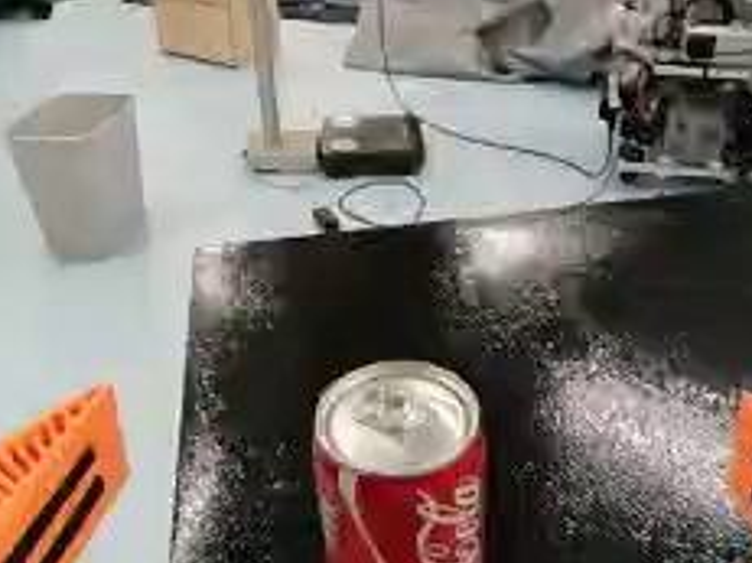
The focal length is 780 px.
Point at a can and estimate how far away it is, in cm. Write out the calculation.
Location: (405, 522)
Opposite edges: (320, 519), (483, 519)
Size in the image = 483 − 320 = 163 px
True size ≈ 5.5 cm
Depth = focal length × true size / size in the image = 780 × 5.5 / 163 = 26.3 cm
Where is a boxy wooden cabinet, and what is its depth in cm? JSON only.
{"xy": [196, 1], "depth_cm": 355.1}
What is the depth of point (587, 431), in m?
0.408
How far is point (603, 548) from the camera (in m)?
0.343
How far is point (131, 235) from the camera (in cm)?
218.2
